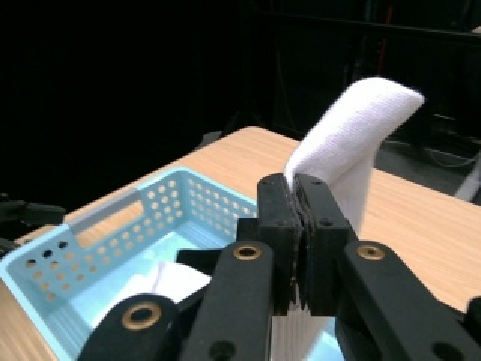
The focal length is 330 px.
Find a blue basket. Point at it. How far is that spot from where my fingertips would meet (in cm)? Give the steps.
Where the fingertips would meet: at (285, 205), depth: about 11.2 cm
Blue basket: at (66, 273), depth: about 33.0 cm
Ahead = object depth - fingertip depth = 33.0 - 11.2 = 21.8 cm
Right of the fingertips: about -20.4 cm
Down from the fingertips: about 8.5 cm
Total distance = sqrt(ahead^2 + right^2 + down^2) = sqrt(21.8^2 + (-20.4)^2 + 8.5^2) = 31.0 cm
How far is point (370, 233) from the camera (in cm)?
42.2
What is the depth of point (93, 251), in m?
0.35
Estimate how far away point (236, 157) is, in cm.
59.2
